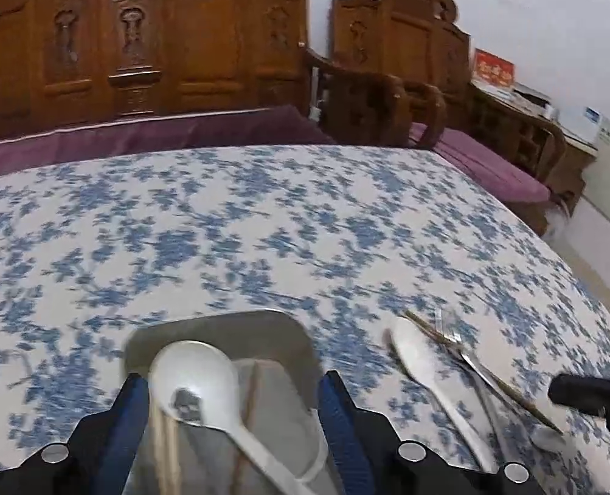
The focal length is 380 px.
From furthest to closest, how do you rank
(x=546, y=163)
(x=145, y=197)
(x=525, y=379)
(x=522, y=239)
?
(x=546, y=163), (x=522, y=239), (x=145, y=197), (x=525, y=379)

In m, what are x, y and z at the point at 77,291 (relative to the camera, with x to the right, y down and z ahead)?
(-0.212, 0.038, 0.303)

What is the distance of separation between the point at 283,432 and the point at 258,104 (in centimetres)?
117.0

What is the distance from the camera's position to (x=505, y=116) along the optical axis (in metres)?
1.342

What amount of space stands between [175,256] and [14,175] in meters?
0.372

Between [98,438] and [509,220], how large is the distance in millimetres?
688

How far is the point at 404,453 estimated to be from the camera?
0.075 m

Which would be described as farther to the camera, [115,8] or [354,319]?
[115,8]

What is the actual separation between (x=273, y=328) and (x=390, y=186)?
1.335 feet

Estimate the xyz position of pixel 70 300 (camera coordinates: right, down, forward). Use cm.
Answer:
(-21.3, 4.6, 29.2)

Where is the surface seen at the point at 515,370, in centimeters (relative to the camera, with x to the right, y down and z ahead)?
(22.0, 11.5, 32.3)

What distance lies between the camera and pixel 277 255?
15.65 inches

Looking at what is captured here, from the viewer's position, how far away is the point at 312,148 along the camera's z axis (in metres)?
0.677

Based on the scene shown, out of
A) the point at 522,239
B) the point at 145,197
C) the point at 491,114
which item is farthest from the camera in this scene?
the point at 491,114

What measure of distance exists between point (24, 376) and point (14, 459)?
7.3 cm

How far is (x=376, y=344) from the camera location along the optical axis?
32.0cm

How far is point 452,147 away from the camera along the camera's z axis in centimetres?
120.7

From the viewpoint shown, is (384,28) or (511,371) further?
(384,28)

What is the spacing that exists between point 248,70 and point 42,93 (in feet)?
2.258

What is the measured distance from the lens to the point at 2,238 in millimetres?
343

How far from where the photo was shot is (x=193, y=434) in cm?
21.9

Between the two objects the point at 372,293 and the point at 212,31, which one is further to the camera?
the point at 212,31

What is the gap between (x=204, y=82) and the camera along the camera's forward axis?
1122 millimetres
